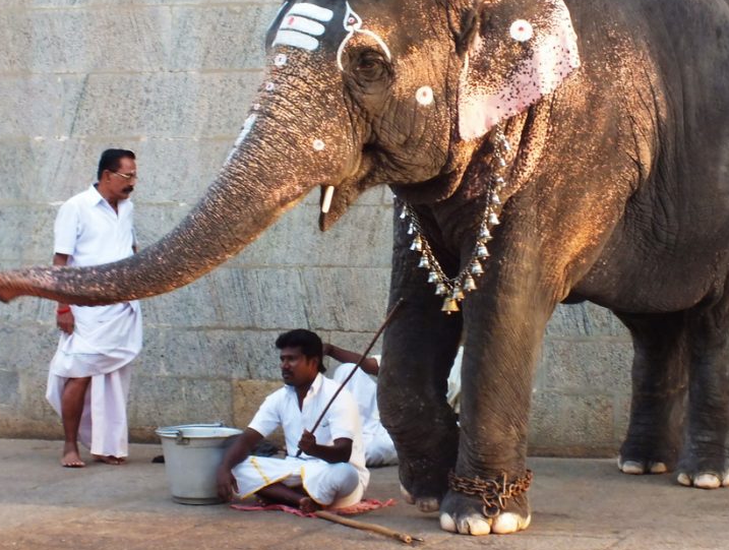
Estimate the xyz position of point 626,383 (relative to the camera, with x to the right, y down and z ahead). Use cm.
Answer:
(125, 52, 806)

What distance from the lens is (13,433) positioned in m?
8.88

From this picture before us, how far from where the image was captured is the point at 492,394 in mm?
6040

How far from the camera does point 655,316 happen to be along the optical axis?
296 inches

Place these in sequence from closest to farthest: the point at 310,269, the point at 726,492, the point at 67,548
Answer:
the point at 67,548 < the point at 726,492 < the point at 310,269

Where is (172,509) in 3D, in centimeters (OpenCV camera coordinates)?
(-78, 95, 683)

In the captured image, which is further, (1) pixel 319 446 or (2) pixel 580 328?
(2) pixel 580 328

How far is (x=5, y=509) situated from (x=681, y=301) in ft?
9.50

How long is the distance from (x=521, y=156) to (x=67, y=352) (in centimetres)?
309

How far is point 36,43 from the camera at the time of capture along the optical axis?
28.4 ft

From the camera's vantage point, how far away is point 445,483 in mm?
6527

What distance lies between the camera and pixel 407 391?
6.47 meters

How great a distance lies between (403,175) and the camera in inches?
229

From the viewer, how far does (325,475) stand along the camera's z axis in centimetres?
655

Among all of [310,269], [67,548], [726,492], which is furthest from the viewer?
[310,269]

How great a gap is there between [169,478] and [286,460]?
566 mm

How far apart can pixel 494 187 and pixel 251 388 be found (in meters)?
2.88

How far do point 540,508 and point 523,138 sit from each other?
156 cm

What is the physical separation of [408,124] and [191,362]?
10.5 ft

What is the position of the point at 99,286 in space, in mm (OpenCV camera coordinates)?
(-806, 34, 5114)

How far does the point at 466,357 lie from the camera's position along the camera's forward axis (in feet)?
20.1

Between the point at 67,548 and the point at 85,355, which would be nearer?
the point at 67,548

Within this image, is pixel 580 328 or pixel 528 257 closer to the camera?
pixel 528 257
